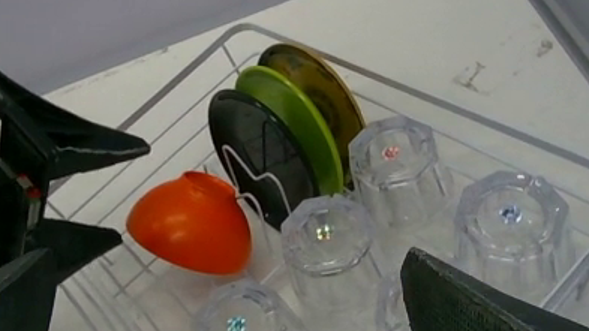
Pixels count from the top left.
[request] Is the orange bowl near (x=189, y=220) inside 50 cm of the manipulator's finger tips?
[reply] Yes
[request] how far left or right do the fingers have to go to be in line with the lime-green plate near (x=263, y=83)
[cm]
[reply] Right 3.0 cm
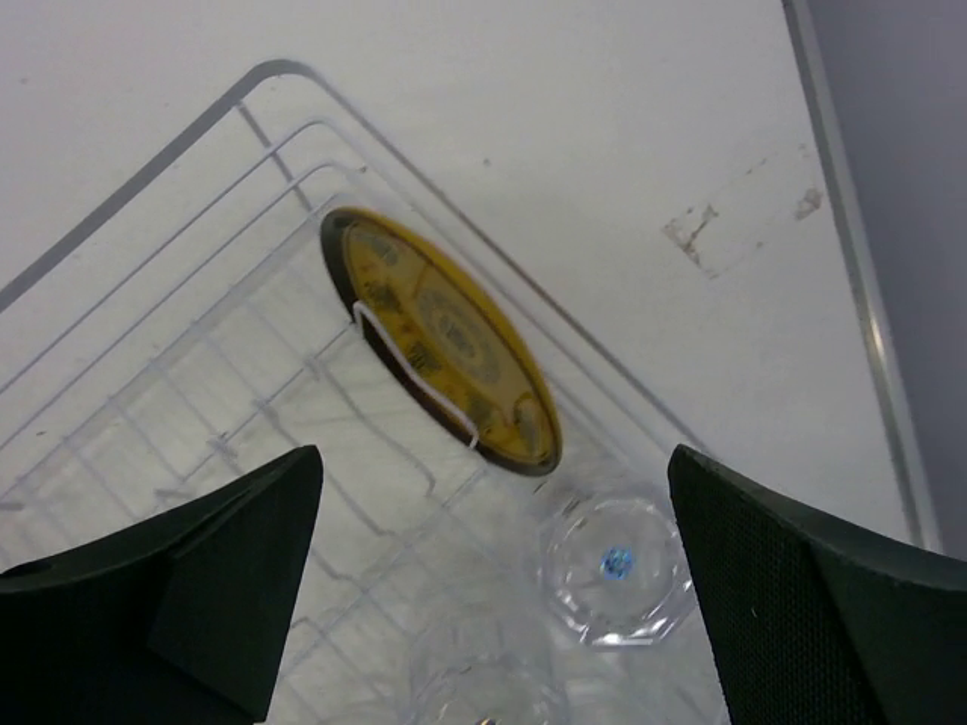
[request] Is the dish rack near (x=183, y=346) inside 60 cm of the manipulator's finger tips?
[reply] Yes
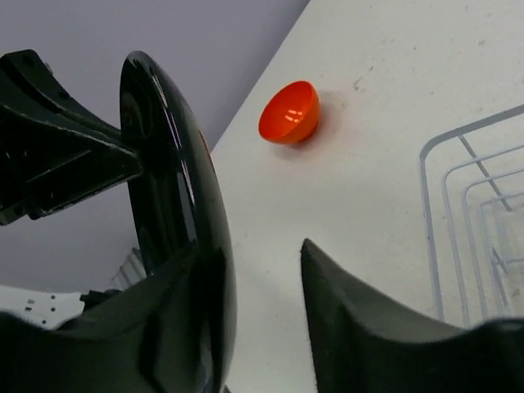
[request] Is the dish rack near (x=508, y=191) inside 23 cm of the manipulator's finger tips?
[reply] No
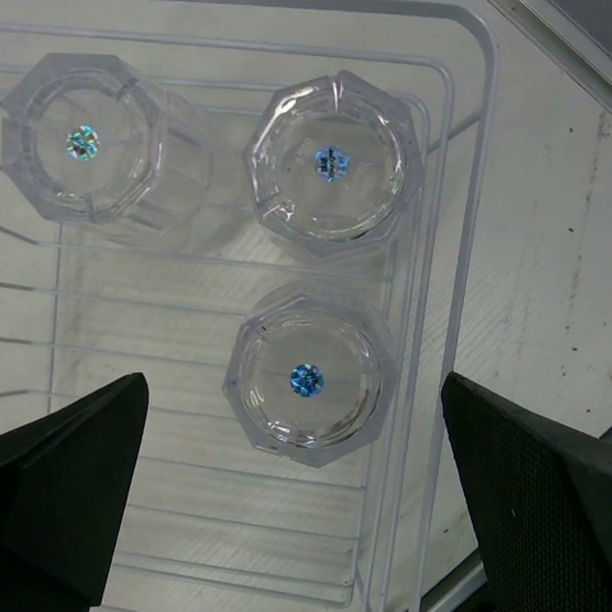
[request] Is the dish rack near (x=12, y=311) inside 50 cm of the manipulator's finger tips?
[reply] Yes
